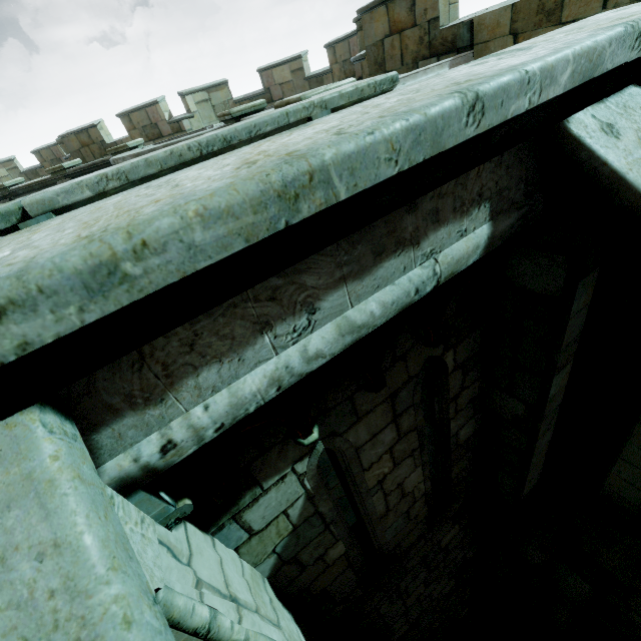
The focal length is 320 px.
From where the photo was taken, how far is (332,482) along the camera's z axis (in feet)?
16.8

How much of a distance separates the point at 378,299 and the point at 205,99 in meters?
17.0

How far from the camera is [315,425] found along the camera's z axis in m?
1.92

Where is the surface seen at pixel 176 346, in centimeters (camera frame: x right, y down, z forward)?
(-48, 8, 106)

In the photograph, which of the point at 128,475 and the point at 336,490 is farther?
the point at 336,490

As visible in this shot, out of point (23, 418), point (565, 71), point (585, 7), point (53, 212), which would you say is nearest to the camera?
point (23, 418)

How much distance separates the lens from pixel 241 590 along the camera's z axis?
1.78 meters

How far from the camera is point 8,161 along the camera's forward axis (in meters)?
19.4

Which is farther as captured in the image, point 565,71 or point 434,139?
point 565,71

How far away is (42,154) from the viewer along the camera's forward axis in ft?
63.9

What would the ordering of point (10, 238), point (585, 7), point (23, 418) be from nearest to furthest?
point (23, 418) < point (10, 238) < point (585, 7)

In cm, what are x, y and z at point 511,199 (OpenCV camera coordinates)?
(104, -66, 175)

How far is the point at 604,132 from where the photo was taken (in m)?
1.56

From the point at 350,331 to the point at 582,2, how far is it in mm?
6827

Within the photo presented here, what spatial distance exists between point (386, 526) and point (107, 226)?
347 cm

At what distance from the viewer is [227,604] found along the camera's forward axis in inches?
58.6

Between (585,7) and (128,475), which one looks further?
(585,7)

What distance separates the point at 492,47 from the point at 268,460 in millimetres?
7873

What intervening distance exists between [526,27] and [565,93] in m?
5.96

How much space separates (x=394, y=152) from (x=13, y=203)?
370cm

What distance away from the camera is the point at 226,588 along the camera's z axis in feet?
5.27

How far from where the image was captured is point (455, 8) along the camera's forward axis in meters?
6.45

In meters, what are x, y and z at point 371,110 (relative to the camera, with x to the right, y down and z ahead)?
(0.21, -0.88, 1.34)
